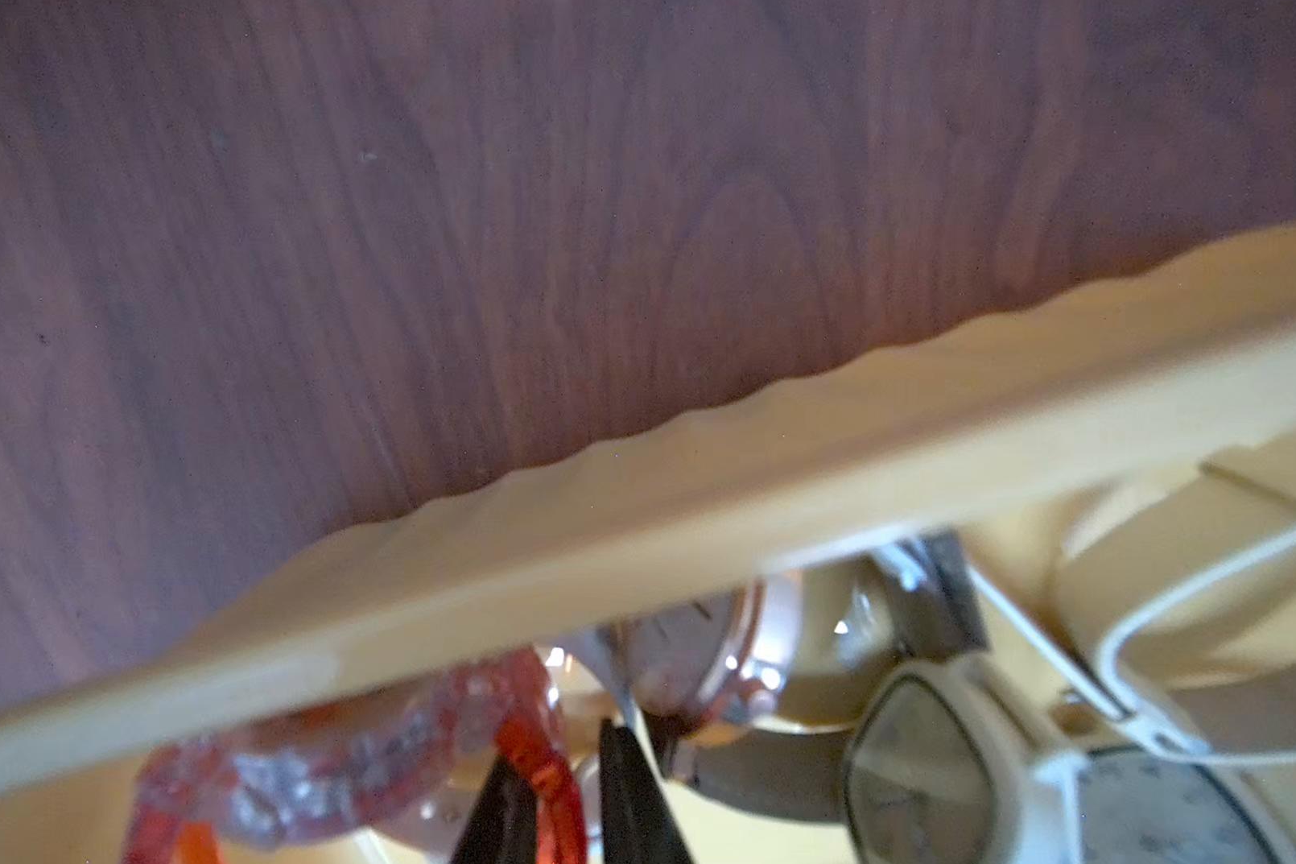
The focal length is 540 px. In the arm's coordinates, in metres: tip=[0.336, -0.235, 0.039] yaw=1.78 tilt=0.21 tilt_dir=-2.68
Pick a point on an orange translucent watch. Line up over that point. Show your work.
Orange translucent watch: at (546, 795)
Where the gripper would land: (576, 738)
Gap right in the picture: about -0.003 m
Gap up in the picture: about 0.003 m
Picture right, in the arm's axes = (cos(yaw), sin(yaw)) = (cos(1.78), sin(1.78)) = (-0.208, 0.978)
Picture up, in the arm's axes = (-sin(yaw), cos(yaw)) = (-0.978, -0.208)
Move = gap right * picture right + gap up * picture up = -0.003 * (-0.208, 0.978) + 0.003 * (-0.978, -0.208) = (-0.002, -0.004) m
Target = tip + move = (0.336, -0.235) + (-0.002, -0.004) = (0.334, -0.239) m
Length of the move = sqrt((-0.002)^2 + (-0.004)^2) = 0.004 m
Already lined up (within 0.02 m)? 0.004 < 0.02, so yes
